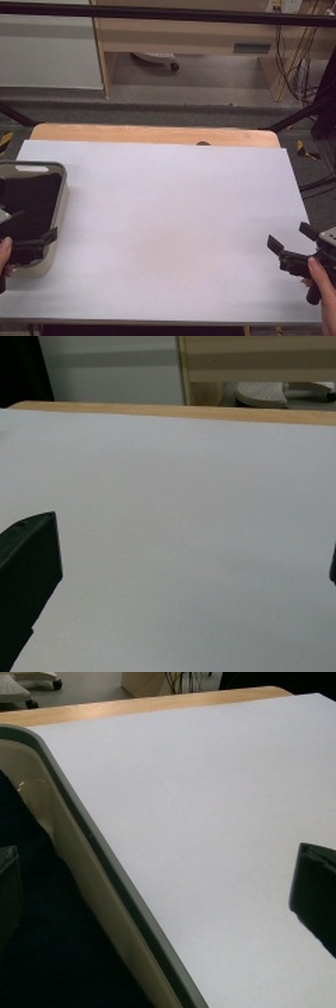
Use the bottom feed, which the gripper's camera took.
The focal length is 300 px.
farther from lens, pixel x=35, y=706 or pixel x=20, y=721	pixel x=35, y=706
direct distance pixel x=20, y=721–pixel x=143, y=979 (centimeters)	43.2
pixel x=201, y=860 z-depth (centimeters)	28.3
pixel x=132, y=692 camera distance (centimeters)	197.2
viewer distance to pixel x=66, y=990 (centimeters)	12.3
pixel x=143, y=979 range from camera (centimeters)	13.6
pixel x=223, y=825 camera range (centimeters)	32.3
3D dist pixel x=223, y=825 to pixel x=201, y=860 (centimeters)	5.9
